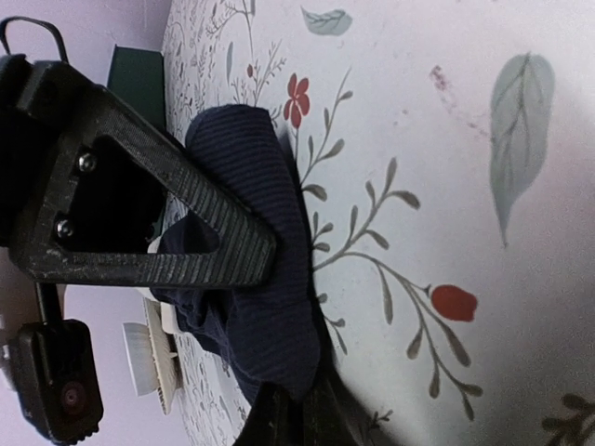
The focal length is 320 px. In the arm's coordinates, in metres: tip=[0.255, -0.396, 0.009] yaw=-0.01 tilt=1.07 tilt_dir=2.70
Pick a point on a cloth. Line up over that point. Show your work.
Cloth: pixel (258, 327)
Spot straight below the gripper: (296, 378)
Offset right in the picture ≈ 0.001 m
Offset up in the picture ≈ 0.022 m
Picture right, in the arm's axes = (cos(yaw), sin(yaw)) = (cos(-0.01), sin(-0.01)) = (1.000, -0.010)
Picture up, in the arm's axes = (-sin(yaw), cos(yaw)) = (0.010, 1.000)
Move = offset right * picture right + offset up * picture up = 0.001 * (1.000, -0.010) + 0.022 * (0.010, 1.000) = (0.001, 0.022) m
Target = tip + move = (0.255, -0.396) + (0.001, 0.022) = (0.256, -0.374) m
Length of the move = sqrt(0.001^2 + 0.022^2) = 0.022 m
Lined up to begin with (within 0.02 m)? 0.022 >= 0.02, so no
